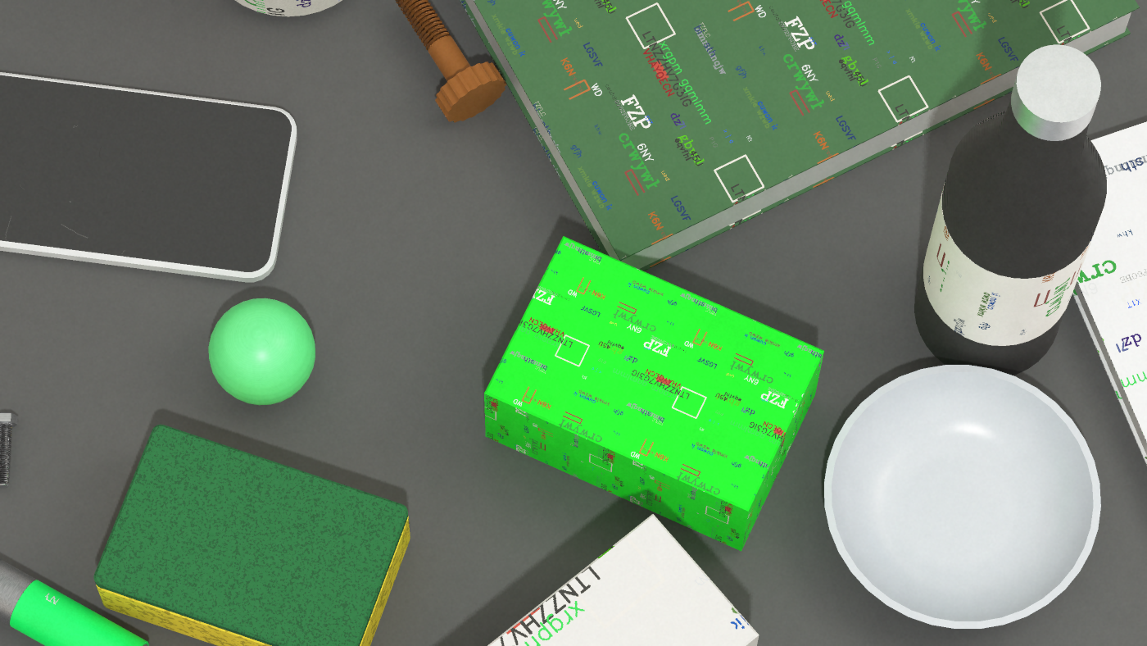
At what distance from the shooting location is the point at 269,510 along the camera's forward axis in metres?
1.536

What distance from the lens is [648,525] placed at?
4.887ft

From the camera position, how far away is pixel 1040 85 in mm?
1389

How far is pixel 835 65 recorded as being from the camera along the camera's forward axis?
161.4cm

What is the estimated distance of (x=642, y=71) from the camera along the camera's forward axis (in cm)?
161.2

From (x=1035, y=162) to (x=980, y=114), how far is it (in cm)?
21.8

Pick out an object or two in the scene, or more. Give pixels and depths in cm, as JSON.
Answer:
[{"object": "ball", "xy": [261, 351], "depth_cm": 155.3}]

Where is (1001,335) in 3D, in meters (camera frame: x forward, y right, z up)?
(1.548, 0.169, -0.005)

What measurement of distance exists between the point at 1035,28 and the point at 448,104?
0.802 feet

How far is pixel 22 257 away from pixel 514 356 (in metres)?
0.219

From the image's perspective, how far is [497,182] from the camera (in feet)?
5.327

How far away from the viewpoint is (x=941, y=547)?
1.567 meters

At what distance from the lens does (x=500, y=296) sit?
1606mm

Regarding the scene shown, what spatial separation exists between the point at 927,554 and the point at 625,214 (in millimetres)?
183

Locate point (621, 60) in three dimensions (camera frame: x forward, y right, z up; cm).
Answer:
(161.4, 2.0, 10.8)
